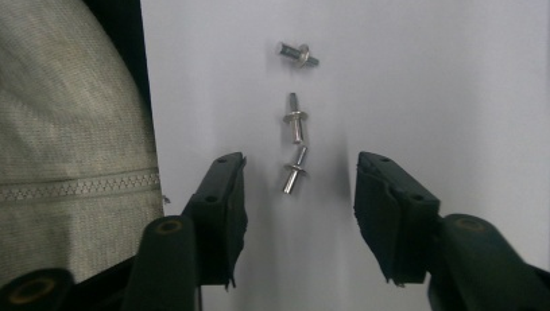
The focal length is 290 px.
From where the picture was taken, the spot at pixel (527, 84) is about 11.2 cm away.
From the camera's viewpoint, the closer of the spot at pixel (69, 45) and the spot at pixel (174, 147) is the spot at pixel (174, 147).
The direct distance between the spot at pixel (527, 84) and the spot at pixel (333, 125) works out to 7.6 cm.
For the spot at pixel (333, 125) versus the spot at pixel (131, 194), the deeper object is the spot at pixel (131, 194).
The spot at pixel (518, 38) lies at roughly 11.0 cm from the camera.
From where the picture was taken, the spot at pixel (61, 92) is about 14.8 cm away.
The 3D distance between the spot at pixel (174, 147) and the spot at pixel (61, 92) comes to 8.4 cm.
